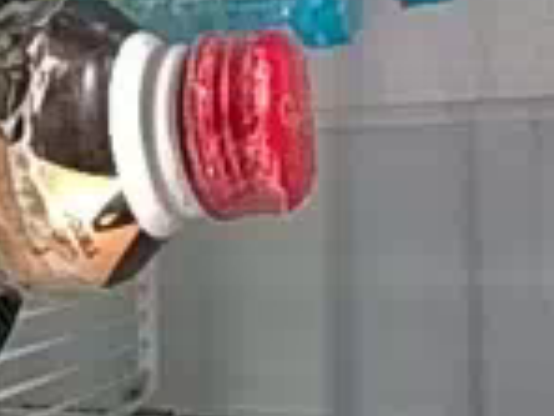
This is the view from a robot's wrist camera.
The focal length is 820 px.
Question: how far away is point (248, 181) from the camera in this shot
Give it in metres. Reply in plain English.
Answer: The distance from the camera to point (248, 181) is 0.142 metres.

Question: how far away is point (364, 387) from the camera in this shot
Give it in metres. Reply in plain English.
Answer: The distance from the camera to point (364, 387) is 0.501 metres.

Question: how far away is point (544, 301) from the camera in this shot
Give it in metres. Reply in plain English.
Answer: The distance from the camera to point (544, 301) is 0.471 metres.

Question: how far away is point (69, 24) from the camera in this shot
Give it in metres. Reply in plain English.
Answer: The distance from the camera to point (69, 24) is 0.147 metres.

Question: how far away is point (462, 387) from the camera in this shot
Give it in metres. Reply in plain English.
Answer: The distance from the camera to point (462, 387) is 0.485 metres.

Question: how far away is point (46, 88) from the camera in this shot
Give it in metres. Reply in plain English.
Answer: The distance from the camera to point (46, 88) is 0.140 metres.

